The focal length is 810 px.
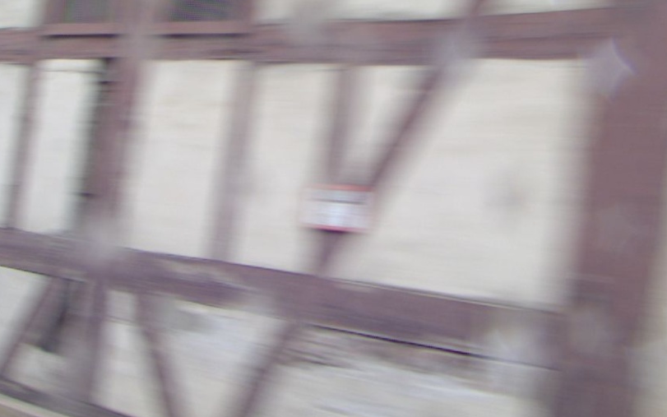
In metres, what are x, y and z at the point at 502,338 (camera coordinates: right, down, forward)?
(0.67, 0.50, 3.26)

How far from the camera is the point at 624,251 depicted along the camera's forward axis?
3.09 m

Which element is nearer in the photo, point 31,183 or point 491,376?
point 491,376

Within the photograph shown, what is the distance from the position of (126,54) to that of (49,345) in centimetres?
164

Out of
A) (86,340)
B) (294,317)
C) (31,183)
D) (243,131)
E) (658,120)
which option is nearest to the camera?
(658,120)

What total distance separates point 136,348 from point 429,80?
1.95 meters

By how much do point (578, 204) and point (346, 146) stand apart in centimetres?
105

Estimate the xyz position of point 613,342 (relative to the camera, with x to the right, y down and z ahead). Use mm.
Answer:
(1045, 487, 3071)

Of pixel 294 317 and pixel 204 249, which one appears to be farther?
pixel 204 249

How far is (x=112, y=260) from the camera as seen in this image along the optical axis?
424cm

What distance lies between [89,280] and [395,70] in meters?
1.98

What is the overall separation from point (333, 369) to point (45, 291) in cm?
182

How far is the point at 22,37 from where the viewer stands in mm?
4785

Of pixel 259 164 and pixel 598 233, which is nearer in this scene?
pixel 598 233

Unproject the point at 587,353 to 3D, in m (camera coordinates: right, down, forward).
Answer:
(0.95, 0.53, 3.08)

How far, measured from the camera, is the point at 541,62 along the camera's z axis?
333 centimetres

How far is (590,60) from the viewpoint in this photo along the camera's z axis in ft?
10.6

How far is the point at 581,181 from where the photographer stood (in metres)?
3.22

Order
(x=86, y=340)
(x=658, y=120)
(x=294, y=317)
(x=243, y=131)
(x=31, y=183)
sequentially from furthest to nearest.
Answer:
(x=31, y=183), (x=86, y=340), (x=243, y=131), (x=294, y=317), (x=658, y=120)

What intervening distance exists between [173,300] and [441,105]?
161cm

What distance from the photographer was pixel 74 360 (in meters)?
4.24

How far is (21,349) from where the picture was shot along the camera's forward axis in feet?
14.6

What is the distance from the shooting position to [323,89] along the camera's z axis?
12.5ft
